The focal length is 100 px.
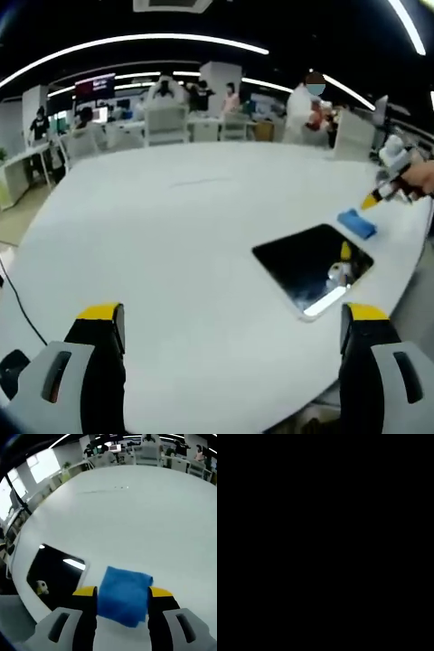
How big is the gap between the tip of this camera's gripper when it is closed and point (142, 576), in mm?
50

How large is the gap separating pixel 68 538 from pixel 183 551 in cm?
31.5

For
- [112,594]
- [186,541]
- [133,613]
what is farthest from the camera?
[186,541]

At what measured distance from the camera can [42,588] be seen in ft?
0.652

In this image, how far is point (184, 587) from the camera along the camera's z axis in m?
0.130

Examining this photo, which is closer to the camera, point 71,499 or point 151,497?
point 151,497

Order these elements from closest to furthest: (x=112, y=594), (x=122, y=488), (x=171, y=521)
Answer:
1. (x=112, y=594)
2. (x=171, y=521)
3. (x=122, y=488)

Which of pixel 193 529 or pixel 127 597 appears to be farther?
pixel 193 529

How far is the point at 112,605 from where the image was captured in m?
0.143

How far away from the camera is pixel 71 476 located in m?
2.911

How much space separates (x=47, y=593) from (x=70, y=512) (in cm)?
30.9

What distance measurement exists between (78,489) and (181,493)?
1.861 ft

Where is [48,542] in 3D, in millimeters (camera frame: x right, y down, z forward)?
(-222, -1, 300)

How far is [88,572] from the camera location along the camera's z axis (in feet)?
0.665

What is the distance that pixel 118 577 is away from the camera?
0.171 metres

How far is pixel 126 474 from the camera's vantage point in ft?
1.662

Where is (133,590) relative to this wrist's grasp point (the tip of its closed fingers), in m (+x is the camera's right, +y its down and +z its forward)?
(0.020, 0.027, 0.026)

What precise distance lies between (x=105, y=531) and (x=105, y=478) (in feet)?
1.537

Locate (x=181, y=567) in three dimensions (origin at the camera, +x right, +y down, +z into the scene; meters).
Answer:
(0.154, 0.053, 0.153)

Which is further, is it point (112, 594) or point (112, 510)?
point (112, 510)

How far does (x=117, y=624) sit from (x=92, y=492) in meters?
0.511

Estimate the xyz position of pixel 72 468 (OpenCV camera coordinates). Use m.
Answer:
(-1.527, -2.974, 2.812)

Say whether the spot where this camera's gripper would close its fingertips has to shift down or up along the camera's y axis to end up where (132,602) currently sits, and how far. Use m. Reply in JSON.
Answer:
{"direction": "down", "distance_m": 0.046}

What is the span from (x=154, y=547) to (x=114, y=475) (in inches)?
22.85

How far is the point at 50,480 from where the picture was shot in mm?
3176

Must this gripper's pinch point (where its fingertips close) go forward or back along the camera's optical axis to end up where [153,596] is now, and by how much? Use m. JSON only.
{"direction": "back", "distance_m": 0.043}

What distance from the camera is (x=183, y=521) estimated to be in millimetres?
214
